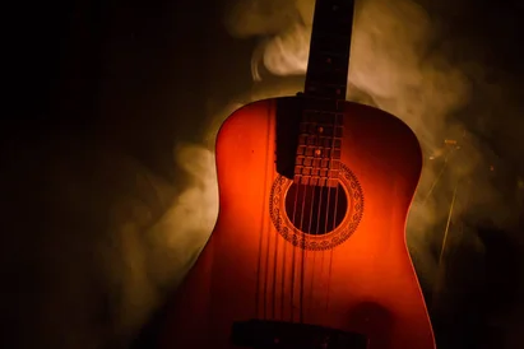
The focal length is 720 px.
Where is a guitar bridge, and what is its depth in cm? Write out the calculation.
Position in the image: (298, 339)
Opposite edges: (232, 331), (367, 347)
Size in pixels = √((367 - 232)² + (347 - 331)²) = 136 px
Actual size ≈ 18.2 cm
Distance from the camera = focal length · actual size / size in pixels = 720 · 18.2 / 136 = 96.4 cm
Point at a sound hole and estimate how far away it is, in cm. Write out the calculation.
Position in the image: (315, 208)
Opposite edges: (286, 205), (346, 210)
Size in pixels = √((346 - 286)² + (210 - 205)²) = 60 px
Actual size ≈ 8.9 cm
Distance from the camera = focal length · actual size / size in pixels = 720 · 8.9 / 60 = 106.8 cm
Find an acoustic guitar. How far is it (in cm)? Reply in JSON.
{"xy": [312, 229], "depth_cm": 105.1}
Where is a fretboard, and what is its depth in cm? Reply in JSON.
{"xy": [333, 37], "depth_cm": 104.0}
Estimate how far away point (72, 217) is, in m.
1.202
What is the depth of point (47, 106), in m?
1.185
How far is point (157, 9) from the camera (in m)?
1.189
